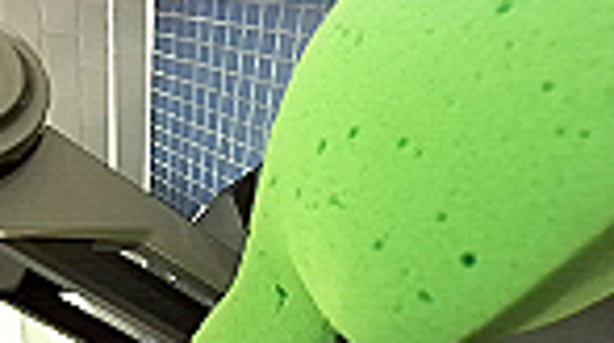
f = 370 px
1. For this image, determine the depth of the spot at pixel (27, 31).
836mm
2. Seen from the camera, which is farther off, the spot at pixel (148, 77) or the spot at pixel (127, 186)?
The spot at pixel (148, 77)
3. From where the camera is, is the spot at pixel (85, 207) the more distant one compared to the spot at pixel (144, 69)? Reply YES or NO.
NO
